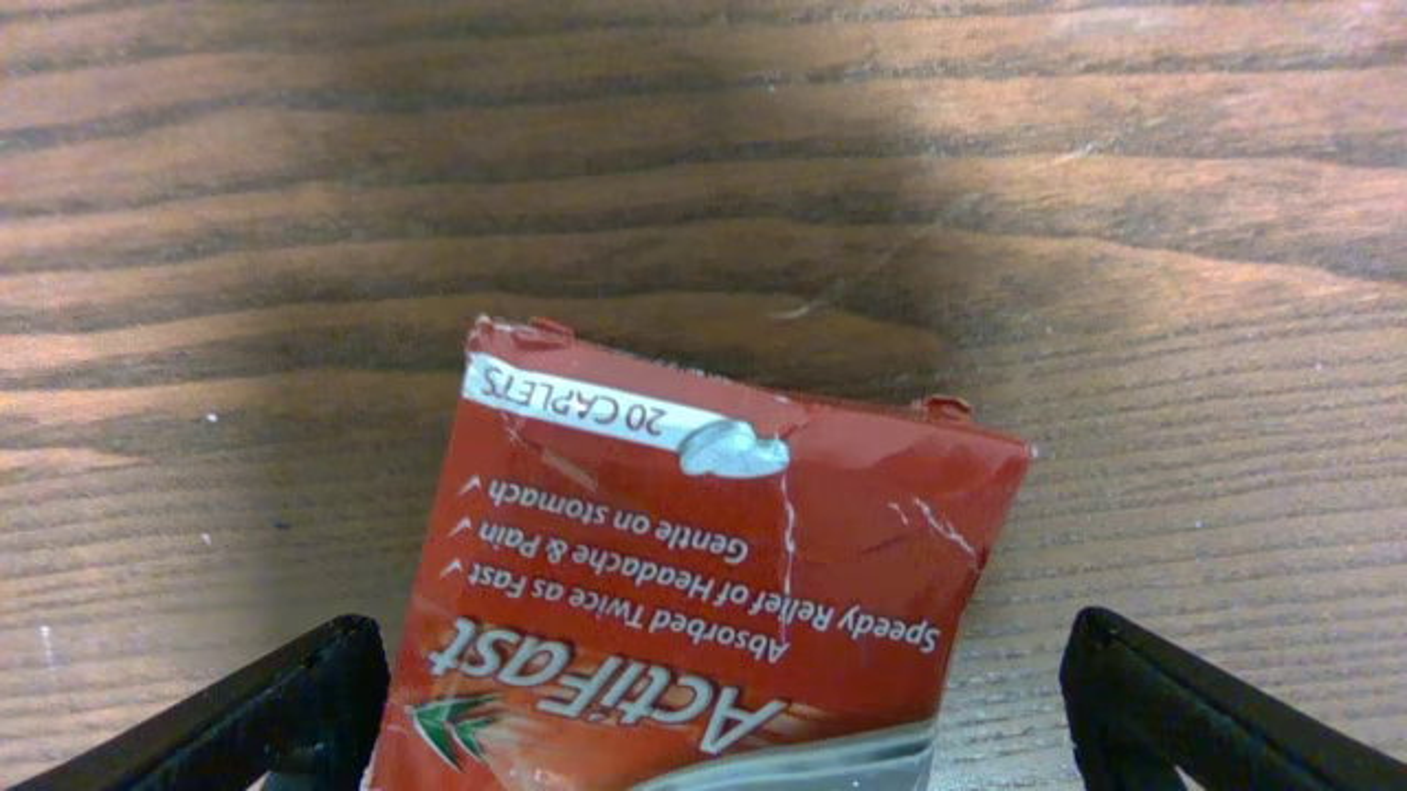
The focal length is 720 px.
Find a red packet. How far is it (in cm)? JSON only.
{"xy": [711, 539], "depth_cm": 8.0}
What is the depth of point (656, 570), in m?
0.080
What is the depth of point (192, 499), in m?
0.118
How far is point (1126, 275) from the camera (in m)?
0.119
